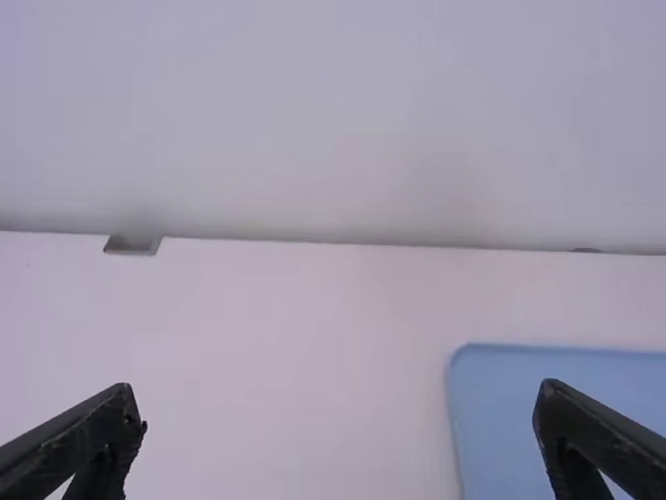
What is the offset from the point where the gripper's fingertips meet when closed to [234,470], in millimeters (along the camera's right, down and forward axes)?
(-83, 143, 240)

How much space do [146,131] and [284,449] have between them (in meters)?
0.345

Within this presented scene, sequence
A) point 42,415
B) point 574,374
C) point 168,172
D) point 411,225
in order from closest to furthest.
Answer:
point 42,415 < point 574,374 < point 168,172 < point 411,225

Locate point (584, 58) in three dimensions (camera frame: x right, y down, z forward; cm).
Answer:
(22.3, -17.5, 36.1)

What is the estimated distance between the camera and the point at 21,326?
41.7cm

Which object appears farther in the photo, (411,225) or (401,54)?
(411,225)

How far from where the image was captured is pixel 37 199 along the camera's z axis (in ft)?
1.645

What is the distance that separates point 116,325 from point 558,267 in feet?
1.675

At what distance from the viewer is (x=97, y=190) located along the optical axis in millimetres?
488

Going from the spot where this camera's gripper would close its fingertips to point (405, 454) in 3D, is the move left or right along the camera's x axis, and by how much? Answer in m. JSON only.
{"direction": "right", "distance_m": 0.060}

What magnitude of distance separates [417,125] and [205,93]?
0.213 m

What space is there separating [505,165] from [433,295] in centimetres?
16.4

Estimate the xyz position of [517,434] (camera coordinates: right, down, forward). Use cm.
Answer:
(16.3, 15.9, 35.9)

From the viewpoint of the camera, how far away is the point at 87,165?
1.515ft

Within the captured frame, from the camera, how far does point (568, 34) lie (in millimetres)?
346

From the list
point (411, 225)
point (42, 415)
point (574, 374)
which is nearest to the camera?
point (42, 415)

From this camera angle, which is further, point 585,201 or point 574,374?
point 585,201

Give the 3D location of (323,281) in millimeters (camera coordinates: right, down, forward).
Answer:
(-13, 31, 470)

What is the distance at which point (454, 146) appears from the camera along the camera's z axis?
16.98 inches

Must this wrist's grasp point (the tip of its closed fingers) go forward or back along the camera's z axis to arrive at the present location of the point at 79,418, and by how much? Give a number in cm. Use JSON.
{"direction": "back", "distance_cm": 2.0}

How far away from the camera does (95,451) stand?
0.258 ft

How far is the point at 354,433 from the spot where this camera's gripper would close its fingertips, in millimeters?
291

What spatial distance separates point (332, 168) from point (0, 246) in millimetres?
414

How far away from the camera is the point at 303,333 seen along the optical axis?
1.389ft

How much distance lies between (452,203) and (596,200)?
169mm

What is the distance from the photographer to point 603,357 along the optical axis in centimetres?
41.2

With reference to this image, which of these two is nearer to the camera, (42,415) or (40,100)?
(42,415)
